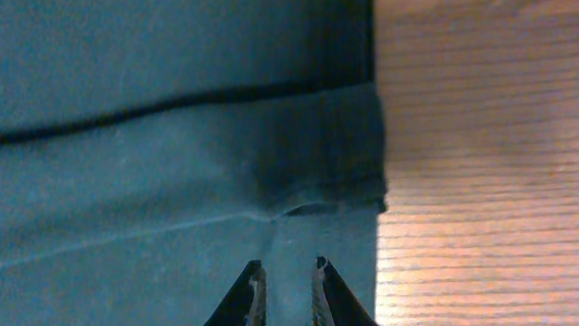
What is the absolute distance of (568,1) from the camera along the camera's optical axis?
0.114 meters

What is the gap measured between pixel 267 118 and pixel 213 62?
0.029 m

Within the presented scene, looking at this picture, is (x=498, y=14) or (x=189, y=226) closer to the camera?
(x=498, y=14)

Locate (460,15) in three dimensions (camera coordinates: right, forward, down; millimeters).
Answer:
(61, 118, -52)

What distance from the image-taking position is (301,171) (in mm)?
133

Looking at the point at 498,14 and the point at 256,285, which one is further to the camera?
the point at 498,14

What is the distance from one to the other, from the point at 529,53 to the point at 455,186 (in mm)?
54

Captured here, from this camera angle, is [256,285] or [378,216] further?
[378,216]

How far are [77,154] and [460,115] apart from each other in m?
0.156

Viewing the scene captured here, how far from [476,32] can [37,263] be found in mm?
209

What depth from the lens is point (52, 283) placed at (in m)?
0.152

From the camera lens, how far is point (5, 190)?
0.474ft

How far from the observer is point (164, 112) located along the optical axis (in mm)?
133

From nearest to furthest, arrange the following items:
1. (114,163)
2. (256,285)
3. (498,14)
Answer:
(256,285), (498,14), (114,163)

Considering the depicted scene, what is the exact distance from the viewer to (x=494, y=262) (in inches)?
5.33

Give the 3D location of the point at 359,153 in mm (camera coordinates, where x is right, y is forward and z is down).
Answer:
(28, 130, -4)

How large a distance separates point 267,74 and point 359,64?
35 millimetres

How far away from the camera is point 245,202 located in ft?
0.448

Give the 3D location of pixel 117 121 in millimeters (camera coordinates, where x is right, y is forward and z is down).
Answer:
(-71, 136, -17)

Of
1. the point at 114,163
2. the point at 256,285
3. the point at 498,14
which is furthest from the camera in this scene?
the point at 114,163

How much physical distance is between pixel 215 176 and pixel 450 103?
0.313ft

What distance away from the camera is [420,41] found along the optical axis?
0.395ft

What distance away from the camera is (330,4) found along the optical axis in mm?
120
